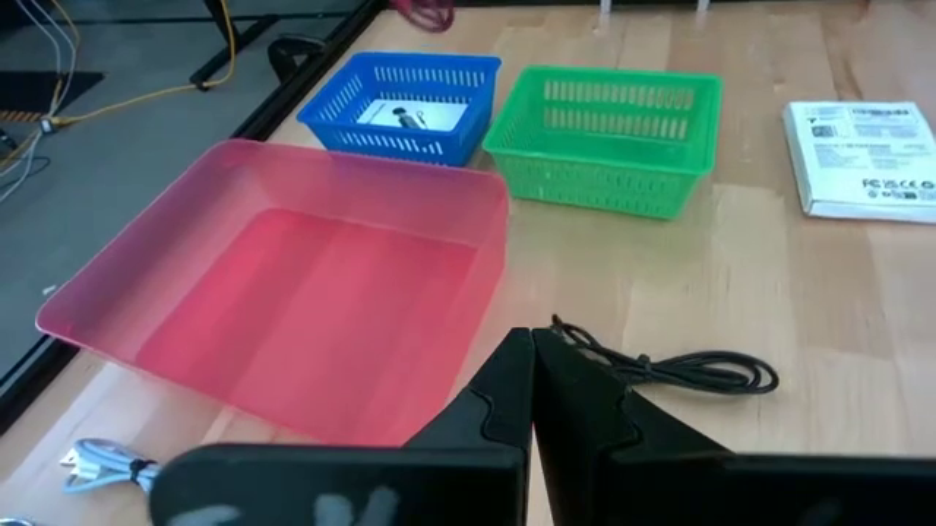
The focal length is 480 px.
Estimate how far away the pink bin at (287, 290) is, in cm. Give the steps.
Physical span ≈ 19.0 cm
Edges: (227, 401), (325, 152)
Span in pixels = √((325 - 227)² + (401 - 152)²) = 268 px
Depth = focal length · physical span / span in pixels = 480 · 19.0 / 268 = 34.0 cm
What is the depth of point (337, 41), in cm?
58.2
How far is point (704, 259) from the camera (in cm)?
31.8
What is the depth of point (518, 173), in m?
0.348
